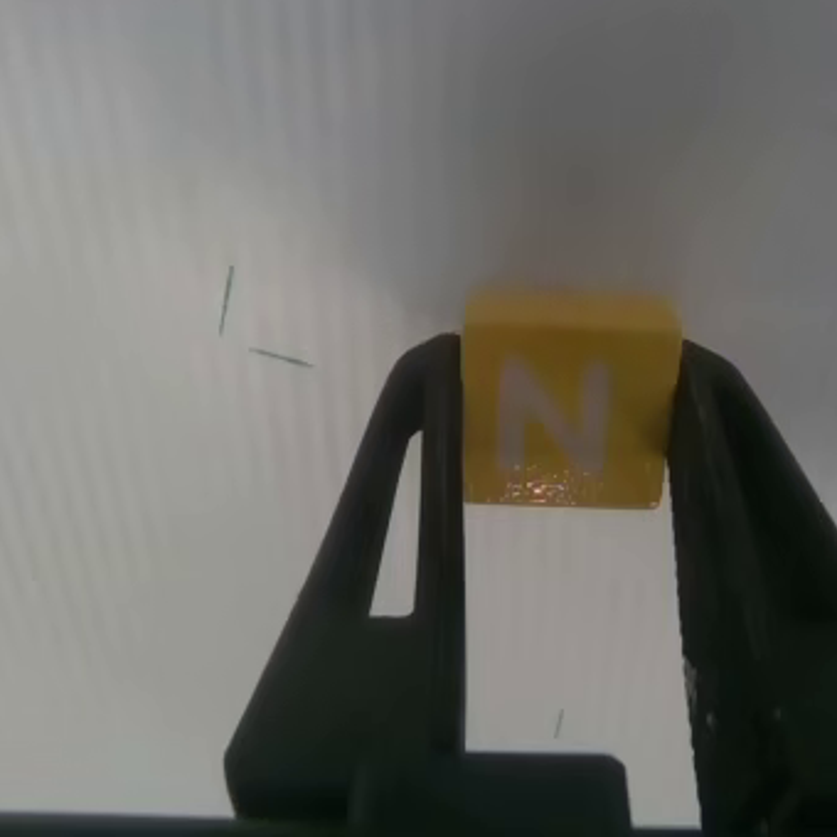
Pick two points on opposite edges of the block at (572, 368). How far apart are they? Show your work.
Physical size ≈ 3.2 cm
Endpoints: (572, 294), (572, 505)
Apparent size = 505 - 294 = 211 px
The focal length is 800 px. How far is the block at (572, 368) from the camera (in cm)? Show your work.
Distance = focal length * physical size / apparent size = 800 * 3.2 / 211 = 12.1 cm
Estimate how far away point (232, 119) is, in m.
0.12
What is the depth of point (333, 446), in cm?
14.2
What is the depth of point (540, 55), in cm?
11.3
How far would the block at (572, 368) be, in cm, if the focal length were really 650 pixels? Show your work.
Distance = focal length * physical size / apparent size = 650 * 3.2 / 211 = 9.9 cm
